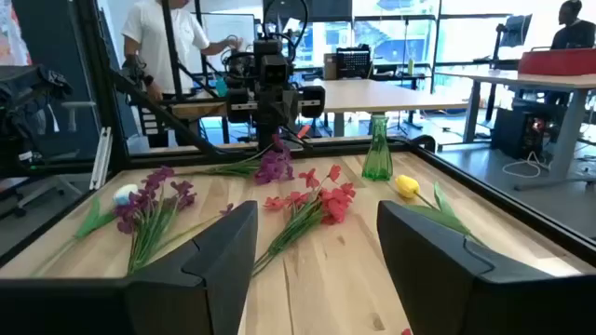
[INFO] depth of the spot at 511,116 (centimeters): 316.6
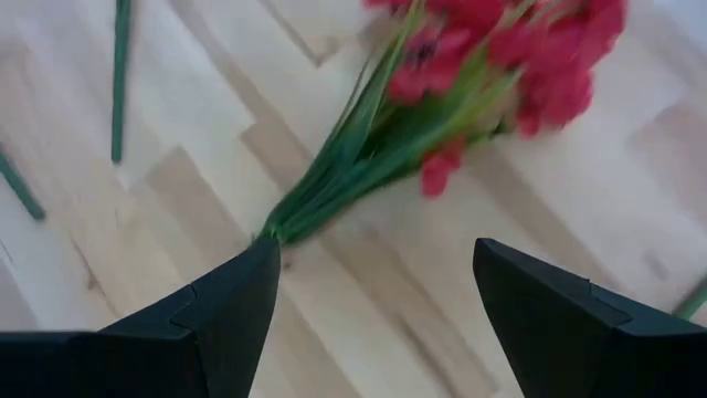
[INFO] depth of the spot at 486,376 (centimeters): 16.9
